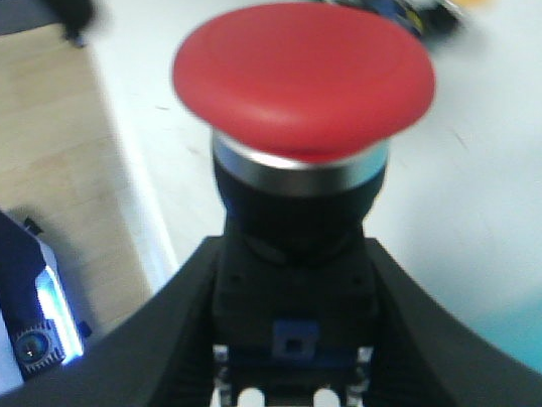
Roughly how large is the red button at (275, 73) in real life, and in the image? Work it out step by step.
True span ≈ 4.1 cm
Endpoints: (177, 54), (429, 104)
Span in the image = √((429 − 177)² + (104 − 54)²) = 257 px
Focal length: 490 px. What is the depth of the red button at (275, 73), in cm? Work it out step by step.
Depth = focal length × true span / span in the image = 490 × 4.1 / 257 = 7.8 cm
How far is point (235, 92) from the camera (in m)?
0.071
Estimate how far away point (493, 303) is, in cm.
32.6
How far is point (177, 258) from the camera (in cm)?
30.4
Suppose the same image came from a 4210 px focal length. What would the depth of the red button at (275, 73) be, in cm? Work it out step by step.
Depth = focal length × true span / span in the image = 4210 × 4.1 / 257 = 67.2 cm
